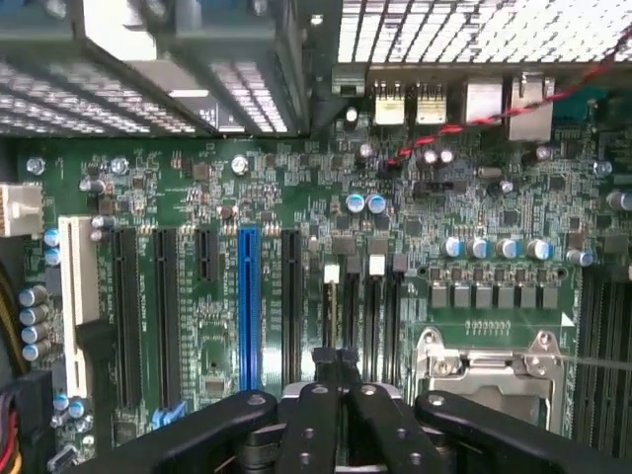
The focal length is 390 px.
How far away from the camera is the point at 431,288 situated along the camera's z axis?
0.19 meters

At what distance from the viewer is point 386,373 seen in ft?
0.63

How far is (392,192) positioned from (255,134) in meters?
0.07

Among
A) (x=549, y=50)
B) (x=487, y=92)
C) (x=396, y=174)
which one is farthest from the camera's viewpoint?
(x=396, y=174)

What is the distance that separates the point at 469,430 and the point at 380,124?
4.90 inches

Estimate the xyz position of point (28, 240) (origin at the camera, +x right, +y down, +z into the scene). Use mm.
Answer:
(-144, -1, 194)

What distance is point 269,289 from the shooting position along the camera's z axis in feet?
0.63

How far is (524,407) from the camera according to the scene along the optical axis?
7.50 inches

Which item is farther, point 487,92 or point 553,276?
point 553,276

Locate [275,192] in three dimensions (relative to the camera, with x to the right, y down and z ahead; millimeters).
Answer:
(-19, -24, 188)

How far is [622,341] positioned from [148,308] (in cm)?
23.2

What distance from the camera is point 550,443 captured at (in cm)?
8.2

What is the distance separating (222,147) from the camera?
0.613 feet

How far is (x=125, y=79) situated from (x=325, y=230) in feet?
0.36

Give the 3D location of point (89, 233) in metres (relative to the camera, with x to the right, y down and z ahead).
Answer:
(-0.108, -0.004, 0.184)

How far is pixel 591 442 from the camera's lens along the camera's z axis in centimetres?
19.3

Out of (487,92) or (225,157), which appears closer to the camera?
(487,92)

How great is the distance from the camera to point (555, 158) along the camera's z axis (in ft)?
0.60

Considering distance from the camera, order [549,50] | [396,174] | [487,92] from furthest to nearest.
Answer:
[396,174], [487,92], [549,50]

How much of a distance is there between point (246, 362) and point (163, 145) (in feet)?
0.37

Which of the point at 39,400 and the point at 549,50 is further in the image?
the point at 39,400

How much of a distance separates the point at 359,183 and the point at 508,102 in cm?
7.0

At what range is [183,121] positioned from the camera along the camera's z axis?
0.15 meters
